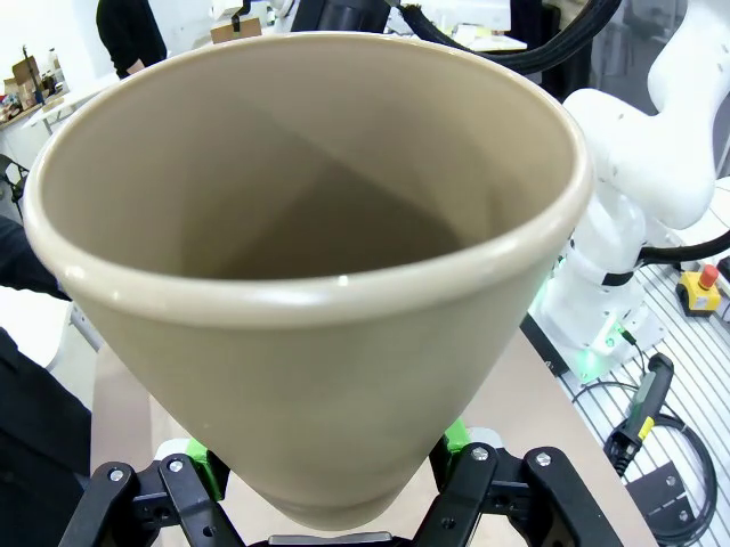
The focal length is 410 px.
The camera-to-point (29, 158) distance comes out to 2.84 meters.
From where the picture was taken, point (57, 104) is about 2.17 meters away.
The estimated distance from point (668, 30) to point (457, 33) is 2.37 meters.
